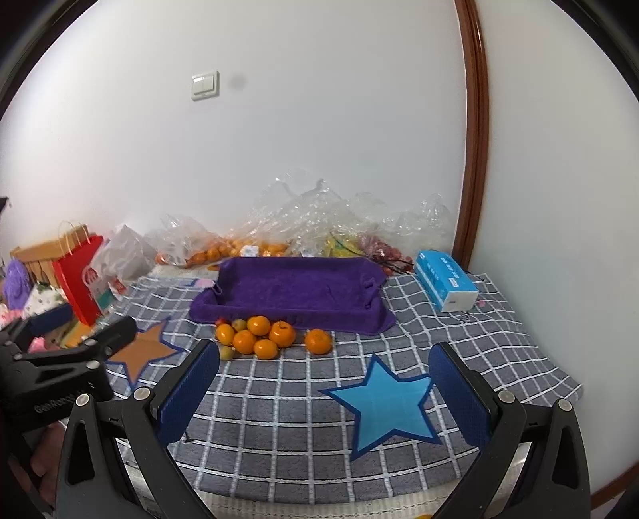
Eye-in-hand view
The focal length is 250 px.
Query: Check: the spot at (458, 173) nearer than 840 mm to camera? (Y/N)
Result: Y
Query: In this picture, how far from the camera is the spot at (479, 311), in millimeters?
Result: 459 mm
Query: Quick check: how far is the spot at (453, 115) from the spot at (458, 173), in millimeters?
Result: 189 mm
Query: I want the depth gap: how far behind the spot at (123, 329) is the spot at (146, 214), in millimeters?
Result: 559 mm
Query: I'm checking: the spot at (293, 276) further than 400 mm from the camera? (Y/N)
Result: Y
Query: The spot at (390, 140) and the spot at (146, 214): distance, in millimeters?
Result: 822 mm
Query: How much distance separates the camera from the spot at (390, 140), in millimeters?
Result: 605 mm
